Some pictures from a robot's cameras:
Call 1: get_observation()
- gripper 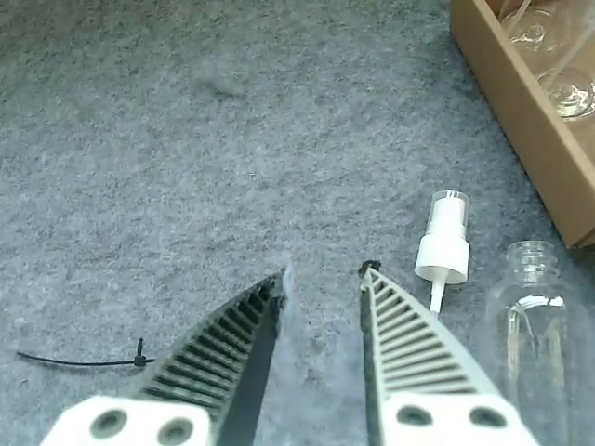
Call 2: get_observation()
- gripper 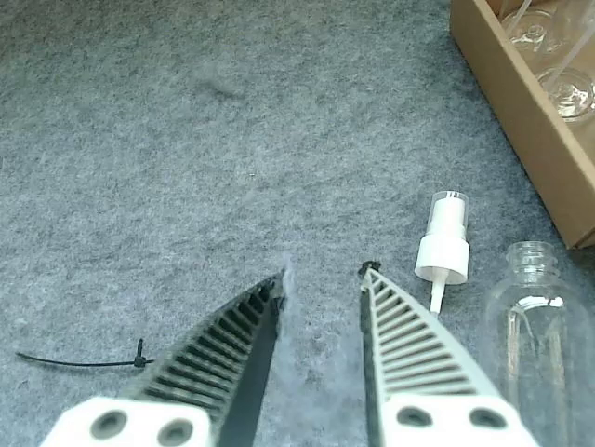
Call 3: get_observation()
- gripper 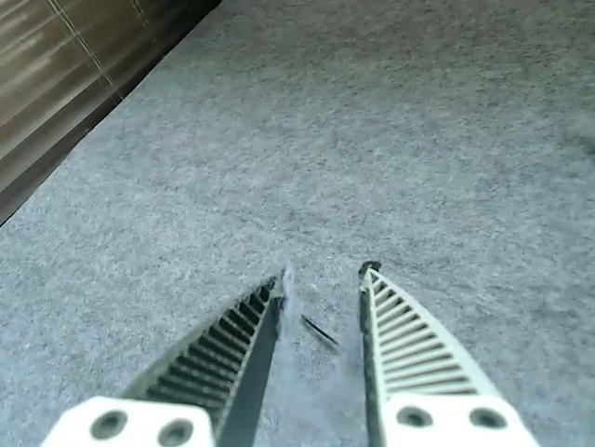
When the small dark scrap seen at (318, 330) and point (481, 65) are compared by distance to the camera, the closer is the small dark scrap seen at (318, 330).
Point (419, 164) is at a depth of 28.0 cm.
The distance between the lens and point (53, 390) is 26.1 cm.
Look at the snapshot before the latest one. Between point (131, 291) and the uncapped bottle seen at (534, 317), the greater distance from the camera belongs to point (131, 291).
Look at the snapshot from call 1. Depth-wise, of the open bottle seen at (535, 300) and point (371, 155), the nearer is the open bottle seen at (535, 300).
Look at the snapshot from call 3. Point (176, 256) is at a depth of 29.8 cm.
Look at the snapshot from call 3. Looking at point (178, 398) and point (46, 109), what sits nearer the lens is point (178, 398).
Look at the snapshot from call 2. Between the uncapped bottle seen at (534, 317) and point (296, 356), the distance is 10.9 cm.
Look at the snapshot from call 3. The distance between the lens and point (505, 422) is 7.4 cm.
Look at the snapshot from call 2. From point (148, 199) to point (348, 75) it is 14.6 cm.
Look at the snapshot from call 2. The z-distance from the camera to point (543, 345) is 18.4 cm.
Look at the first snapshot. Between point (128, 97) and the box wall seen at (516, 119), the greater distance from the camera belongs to point (128, 97).
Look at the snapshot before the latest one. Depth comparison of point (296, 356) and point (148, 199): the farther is point (148, 199).
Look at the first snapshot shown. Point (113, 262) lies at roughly 24.2 cm from the camera.
